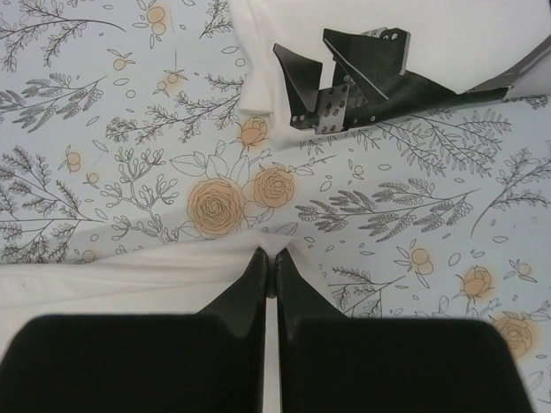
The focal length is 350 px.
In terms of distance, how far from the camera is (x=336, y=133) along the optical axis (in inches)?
8.10

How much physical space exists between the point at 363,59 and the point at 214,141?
0.105 m

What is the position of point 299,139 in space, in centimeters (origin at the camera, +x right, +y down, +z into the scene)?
(1.4, -4.0, 20.8)

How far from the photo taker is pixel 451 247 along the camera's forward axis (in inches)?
8.58

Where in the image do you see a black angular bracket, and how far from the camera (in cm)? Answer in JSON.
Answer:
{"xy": [365, 70], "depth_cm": 19.6}

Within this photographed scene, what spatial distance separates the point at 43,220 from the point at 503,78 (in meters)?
0.307

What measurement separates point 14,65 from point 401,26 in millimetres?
263

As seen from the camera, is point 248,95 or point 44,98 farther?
point 44,98

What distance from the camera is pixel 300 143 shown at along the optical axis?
0.748ft

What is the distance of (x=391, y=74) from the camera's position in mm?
193

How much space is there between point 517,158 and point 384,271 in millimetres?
109

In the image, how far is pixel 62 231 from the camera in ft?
0.795

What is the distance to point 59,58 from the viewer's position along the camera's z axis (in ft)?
0.804

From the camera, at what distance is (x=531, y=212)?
0.214m

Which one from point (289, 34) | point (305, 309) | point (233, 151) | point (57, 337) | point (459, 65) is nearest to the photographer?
point (57, 337)

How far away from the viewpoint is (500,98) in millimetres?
205

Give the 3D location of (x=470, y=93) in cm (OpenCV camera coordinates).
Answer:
(11.1, -6.4, 19.6)

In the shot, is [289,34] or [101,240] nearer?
[289,34]
